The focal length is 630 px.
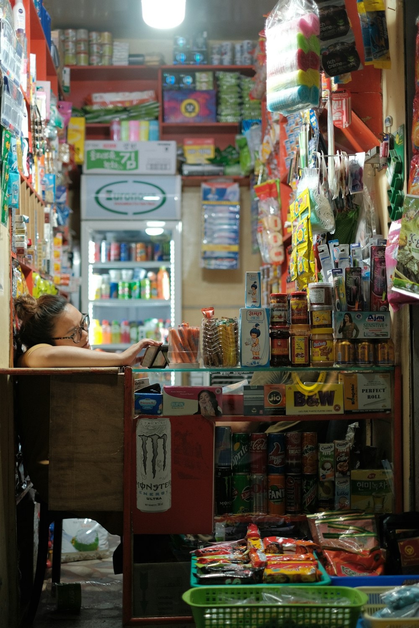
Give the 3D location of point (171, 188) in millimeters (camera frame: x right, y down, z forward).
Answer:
(-361, -1186, 5977)

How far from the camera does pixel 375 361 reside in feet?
9.00

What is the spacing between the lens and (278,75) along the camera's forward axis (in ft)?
9.33

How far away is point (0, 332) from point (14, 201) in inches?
24.3

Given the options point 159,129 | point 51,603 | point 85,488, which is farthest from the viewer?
point 159,129

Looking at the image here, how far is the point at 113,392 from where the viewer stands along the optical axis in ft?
8.48

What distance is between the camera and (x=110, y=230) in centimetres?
599

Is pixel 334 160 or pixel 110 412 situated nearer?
pixel 110 412

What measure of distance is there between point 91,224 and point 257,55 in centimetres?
210

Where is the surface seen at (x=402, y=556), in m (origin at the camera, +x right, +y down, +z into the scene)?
(0.68, 0.85, 2.23)

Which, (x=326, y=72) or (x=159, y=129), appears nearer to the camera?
(x=326, y=72)

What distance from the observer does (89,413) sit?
102 inches

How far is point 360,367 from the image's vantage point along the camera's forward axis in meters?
2.71

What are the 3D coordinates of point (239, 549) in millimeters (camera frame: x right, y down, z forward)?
(108, 848, 2287)

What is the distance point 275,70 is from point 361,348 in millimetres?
1314

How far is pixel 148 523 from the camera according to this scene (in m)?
2.60

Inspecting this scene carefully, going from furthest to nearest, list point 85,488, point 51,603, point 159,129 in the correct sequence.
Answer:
1. point 159,129
2. point 51,603
3. point 85,488

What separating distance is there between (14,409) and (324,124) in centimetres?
224

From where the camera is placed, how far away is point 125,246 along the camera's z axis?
600 cm

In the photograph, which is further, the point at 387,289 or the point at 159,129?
the point at 159,129

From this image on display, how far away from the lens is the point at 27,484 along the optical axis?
3.16 metres

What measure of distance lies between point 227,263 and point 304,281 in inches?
110

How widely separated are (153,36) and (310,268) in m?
4.17
